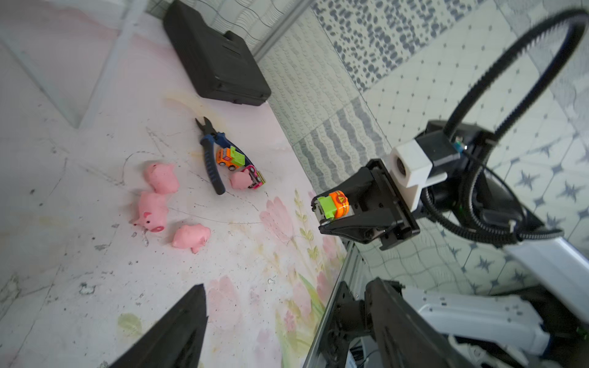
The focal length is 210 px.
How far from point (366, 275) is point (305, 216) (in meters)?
0.31

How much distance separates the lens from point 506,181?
53.8 centimetres

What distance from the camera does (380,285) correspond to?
9.7cm

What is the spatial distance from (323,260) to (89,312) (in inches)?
17.81

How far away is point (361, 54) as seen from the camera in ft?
2.08

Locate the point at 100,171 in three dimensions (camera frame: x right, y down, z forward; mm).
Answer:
(-228, -8, 248)

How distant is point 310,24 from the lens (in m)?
0.69

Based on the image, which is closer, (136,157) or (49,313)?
(49,313)

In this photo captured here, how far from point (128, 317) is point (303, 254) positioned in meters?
0.34

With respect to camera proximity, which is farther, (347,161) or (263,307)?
(347,161)

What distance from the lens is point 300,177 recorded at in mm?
653

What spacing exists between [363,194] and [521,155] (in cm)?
53.9

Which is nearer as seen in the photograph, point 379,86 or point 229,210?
point 229,210

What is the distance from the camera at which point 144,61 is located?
378 mm

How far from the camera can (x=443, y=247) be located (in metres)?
0.64

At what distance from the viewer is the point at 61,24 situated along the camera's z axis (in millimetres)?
292

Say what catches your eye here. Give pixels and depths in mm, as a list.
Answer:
- orange-and-green toy car [338, 204]: 232 mm

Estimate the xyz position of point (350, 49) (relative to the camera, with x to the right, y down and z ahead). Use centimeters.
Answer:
(18.7, -37.8, 64.5)
